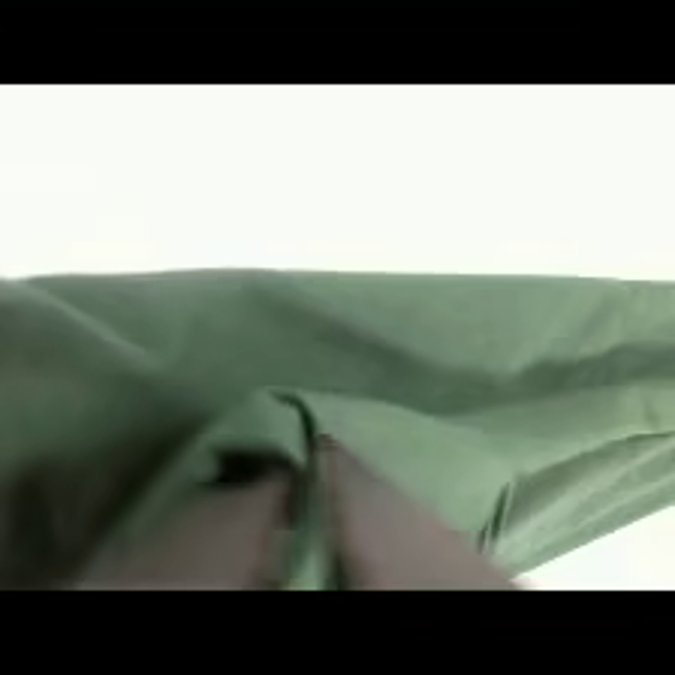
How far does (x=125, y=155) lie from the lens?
0.180 metres

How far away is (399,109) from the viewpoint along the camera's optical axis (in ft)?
0.745

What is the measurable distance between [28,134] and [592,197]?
0.234 metres

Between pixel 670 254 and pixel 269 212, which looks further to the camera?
pixel 670 254

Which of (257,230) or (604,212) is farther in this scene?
(604,212)

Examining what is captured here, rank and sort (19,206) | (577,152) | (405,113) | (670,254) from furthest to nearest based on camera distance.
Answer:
1. (670,254)
2. (577,152)
3. (405,113)
4. (19,206)

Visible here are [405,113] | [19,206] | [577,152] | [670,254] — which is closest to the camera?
[19,206]

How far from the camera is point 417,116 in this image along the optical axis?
232 millimetres

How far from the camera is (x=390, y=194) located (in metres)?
0.239

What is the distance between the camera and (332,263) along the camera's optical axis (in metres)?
0.236

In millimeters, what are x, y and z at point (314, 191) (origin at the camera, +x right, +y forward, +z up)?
(0, 220, 48)

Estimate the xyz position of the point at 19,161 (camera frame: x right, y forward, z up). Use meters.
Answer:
(-0.068, 0.166, 0.043)

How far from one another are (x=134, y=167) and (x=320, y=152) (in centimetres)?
5.9

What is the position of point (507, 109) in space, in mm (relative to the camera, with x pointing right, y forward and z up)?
(68, 256, 85)

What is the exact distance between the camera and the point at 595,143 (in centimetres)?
29.4

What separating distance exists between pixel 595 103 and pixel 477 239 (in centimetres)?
7.4

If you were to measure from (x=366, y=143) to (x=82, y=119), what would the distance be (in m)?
0.089

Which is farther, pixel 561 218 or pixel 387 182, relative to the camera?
pixel 561 218

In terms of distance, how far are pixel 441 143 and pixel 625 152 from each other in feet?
0.373

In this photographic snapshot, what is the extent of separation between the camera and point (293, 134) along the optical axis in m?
0.207

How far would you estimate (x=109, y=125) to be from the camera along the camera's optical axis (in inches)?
6.89

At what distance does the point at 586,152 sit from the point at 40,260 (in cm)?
21.9

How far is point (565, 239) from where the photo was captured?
1.018 ft
